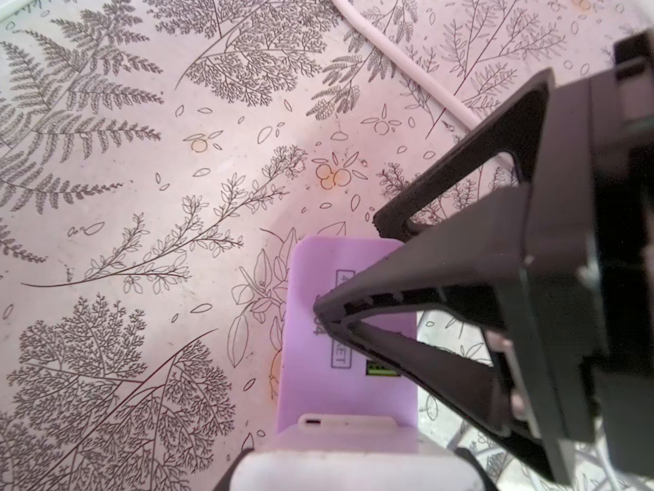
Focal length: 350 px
[INFO] proximity winner the spot at pixel (x=358, y=79) vs the spot at pixel (x=59, y=335): the spot at pixel (x=59, y=335)
[INFO] proximity winner the socket @ (x=347, y=283) vs the spot at pixel (x=162, y=304): the socket @ (x=347, y=283)
[INFO] proximity winner the spot at pixel (x=248, y=321) vs the spot at pixel (x=332, y=316): the spot at pixel (x=332, y=316)
[INFO] measured depth of the spot at pixel (x=220, y=124): 18.6 cm
[INFO] true distance the socket @ (x=347, y=283) to the spot at pixel (x=248, y=321): 7.2 cm
[INFO] the spot at pixel (x=463, y=121) z-depth: 19.4 cm
